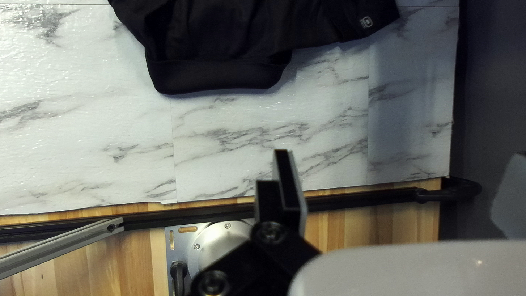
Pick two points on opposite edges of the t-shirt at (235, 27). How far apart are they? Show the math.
Real size ~ 36.1 cm
Endpoints: (127, 27), (382, 27)
Size in the image = 382 - 127 = 255 px
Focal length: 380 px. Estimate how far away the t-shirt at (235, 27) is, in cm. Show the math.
Distance = focal length * real size / size in the image = 380 * 36.1 / 255 = 53.8 cm
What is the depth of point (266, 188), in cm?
13.0
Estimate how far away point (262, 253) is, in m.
0.097
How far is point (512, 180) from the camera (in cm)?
13.9
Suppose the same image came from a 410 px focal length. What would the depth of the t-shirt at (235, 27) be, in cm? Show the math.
Distance = focal length * real size / size in the image = 410 * 36.1 / 255 = 58.0 cm
